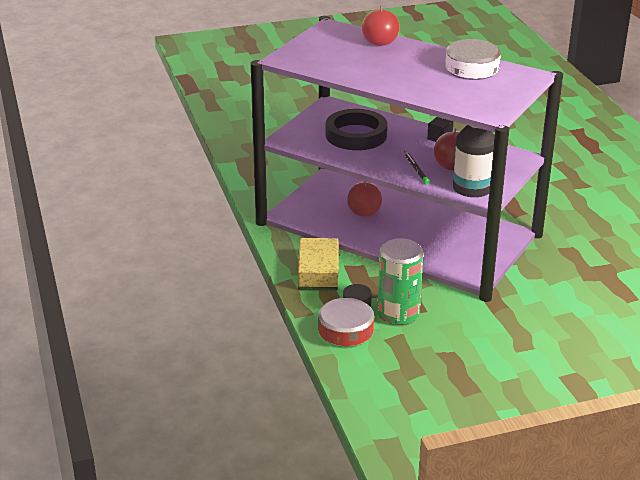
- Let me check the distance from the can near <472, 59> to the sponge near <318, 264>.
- 40 cm
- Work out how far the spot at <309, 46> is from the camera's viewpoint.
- 194 cm
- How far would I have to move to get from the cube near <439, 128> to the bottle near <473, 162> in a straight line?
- 18 cm
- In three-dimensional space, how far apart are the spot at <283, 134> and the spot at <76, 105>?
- 246 cm
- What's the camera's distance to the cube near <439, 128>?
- 195 cm
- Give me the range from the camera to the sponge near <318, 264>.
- 188 cm
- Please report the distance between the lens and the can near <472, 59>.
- 181 cm
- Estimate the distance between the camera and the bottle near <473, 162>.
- 179 cm
